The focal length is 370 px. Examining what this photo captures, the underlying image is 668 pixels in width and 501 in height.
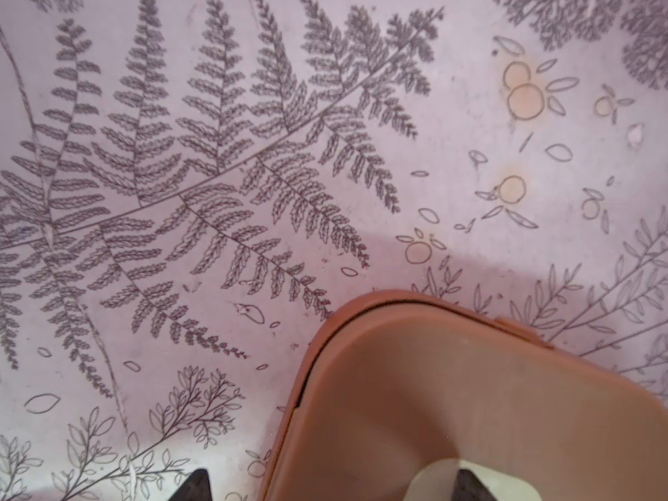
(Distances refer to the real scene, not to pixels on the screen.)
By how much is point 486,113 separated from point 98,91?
106mm

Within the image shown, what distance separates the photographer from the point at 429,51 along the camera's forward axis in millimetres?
104

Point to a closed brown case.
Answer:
(478, 390)

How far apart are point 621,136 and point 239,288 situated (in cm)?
11.9

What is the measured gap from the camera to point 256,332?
0.108m

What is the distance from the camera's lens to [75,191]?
0.337 ft

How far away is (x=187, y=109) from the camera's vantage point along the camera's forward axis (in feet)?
0.336

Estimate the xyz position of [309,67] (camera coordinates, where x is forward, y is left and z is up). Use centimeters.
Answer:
(10.3, 0.7, 4.6)

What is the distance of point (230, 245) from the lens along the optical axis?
10.5 cm

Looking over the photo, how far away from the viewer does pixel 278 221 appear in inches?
4.15

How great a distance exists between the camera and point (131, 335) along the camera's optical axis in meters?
0.106

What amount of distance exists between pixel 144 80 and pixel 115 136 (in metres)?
0.016

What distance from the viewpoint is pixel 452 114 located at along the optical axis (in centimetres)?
10.6

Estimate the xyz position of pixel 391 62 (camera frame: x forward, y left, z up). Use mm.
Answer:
(104, -16, 48)
